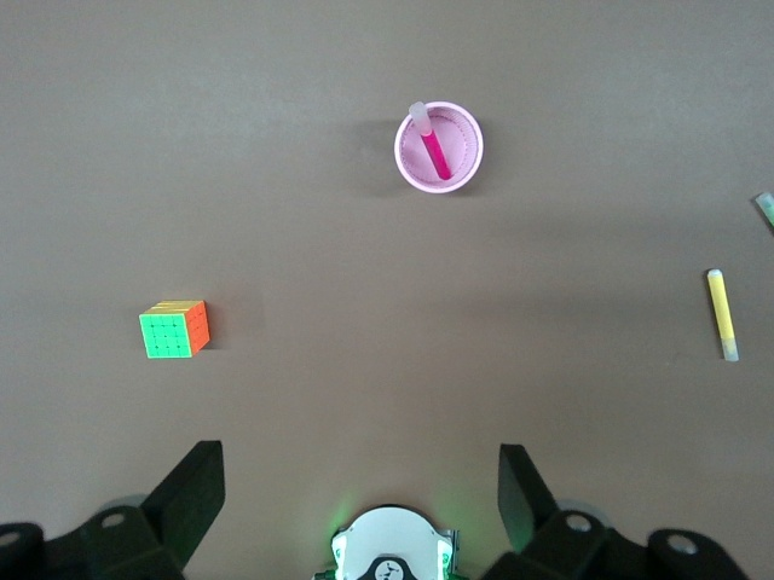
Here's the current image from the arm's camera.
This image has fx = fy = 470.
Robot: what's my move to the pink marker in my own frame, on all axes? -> 0.037 meters to the right, 0.214 meters up and 0.310 meters forward, gripper frame.
